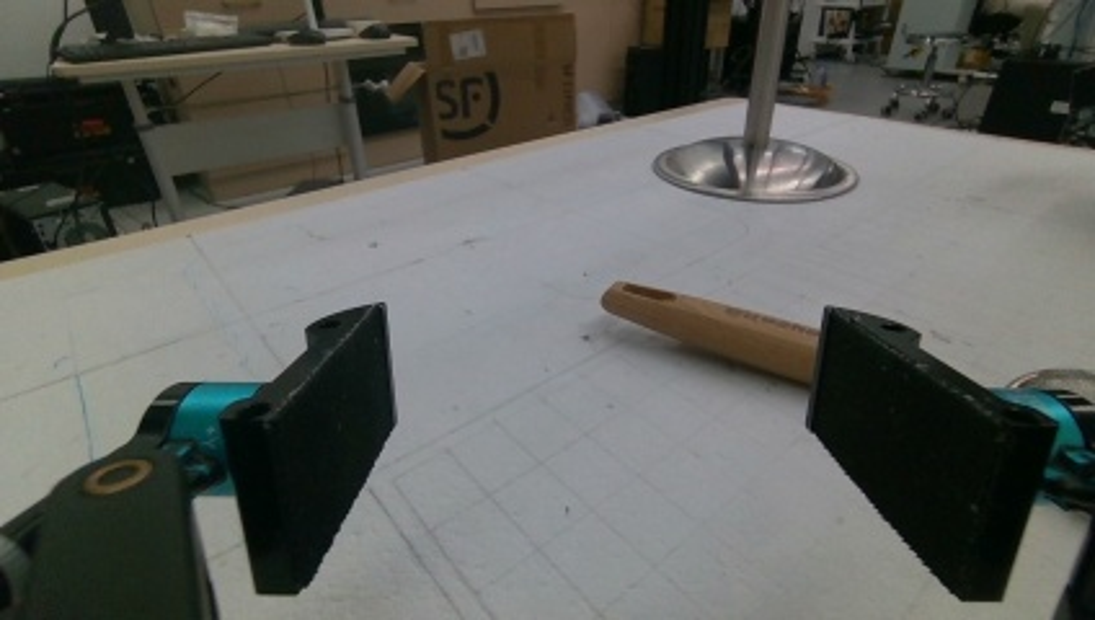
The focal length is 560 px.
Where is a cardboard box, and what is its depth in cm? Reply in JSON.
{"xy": [491, 81], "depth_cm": 186.0}
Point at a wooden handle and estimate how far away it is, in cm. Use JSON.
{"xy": [763, 342], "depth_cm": 20.8}
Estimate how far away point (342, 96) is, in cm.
187.1
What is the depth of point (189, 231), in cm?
36.7
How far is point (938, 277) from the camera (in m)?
0.278
